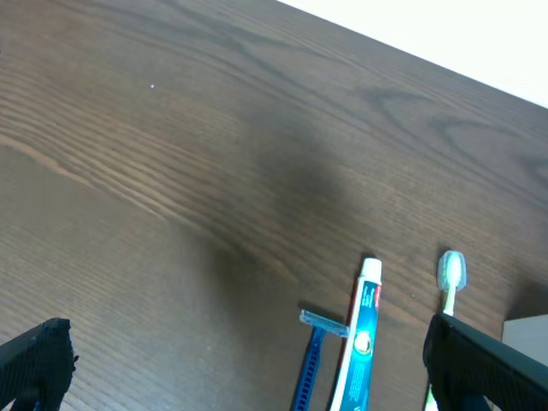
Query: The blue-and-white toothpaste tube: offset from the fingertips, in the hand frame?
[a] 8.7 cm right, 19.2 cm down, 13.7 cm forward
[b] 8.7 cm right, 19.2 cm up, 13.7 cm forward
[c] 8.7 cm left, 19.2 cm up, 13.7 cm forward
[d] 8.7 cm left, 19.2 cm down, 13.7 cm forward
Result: a
